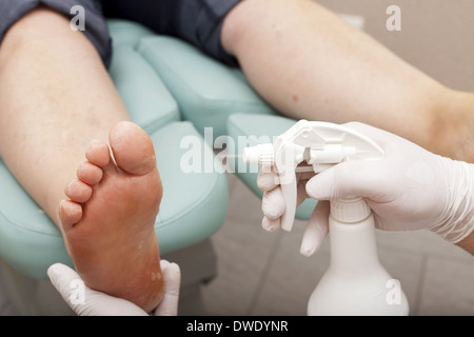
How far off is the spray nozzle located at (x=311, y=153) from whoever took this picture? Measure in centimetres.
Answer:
Around 80.2 centimetres.
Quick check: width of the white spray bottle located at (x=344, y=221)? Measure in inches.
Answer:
Best guess: 3.1 inches.
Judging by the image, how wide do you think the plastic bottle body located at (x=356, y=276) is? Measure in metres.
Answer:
Around 0.086 metres across.
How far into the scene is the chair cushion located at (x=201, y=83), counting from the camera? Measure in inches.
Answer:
Estimated at 44.8 inches.
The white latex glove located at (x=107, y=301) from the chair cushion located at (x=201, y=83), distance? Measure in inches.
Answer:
~13.6 inches
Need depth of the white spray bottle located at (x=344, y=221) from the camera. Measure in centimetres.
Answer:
Somewhere near 81.9 centimetres.
